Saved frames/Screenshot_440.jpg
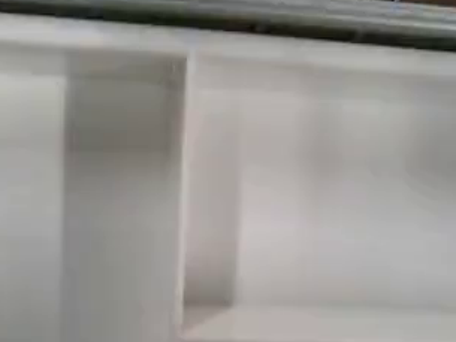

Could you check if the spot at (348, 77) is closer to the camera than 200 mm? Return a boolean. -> true
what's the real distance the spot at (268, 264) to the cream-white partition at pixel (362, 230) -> 30 mm
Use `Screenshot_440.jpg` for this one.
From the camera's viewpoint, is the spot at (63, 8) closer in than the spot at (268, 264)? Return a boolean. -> true
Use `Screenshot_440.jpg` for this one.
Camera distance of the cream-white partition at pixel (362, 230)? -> 174 mm
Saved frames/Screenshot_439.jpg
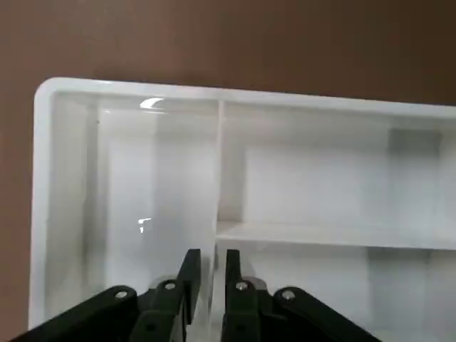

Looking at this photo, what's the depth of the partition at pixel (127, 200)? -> 165 mm
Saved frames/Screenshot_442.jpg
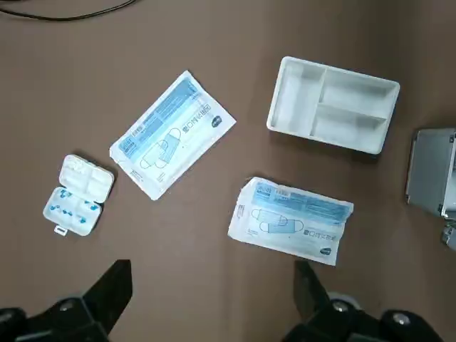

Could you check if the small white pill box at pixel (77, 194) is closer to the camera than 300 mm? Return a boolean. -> false
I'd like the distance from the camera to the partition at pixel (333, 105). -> 570 mm
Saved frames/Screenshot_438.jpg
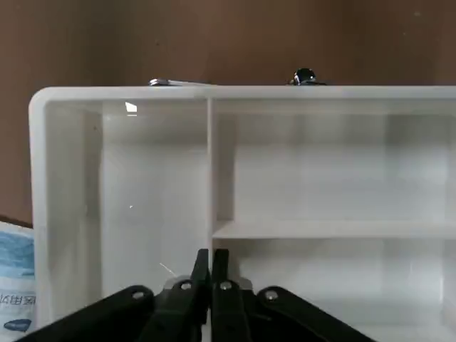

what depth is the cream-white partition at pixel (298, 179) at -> 170 mm
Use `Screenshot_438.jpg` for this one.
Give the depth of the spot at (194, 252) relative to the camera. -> 168 mm
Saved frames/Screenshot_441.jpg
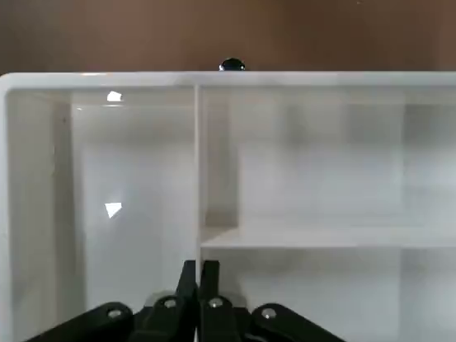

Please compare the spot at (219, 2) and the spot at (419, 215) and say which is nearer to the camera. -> the spot at (419, 215)
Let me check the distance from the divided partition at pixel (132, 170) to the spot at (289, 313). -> 103 mm
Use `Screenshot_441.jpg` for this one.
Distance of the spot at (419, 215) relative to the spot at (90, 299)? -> 178 mm
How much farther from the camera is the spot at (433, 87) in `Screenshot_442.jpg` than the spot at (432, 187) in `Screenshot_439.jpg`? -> 388 mm
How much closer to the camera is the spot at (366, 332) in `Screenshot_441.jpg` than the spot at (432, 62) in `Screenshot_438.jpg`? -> 160 mm
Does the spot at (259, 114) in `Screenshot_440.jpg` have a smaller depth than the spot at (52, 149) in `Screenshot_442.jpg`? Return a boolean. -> true
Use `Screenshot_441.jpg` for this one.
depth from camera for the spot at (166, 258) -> 164 mm
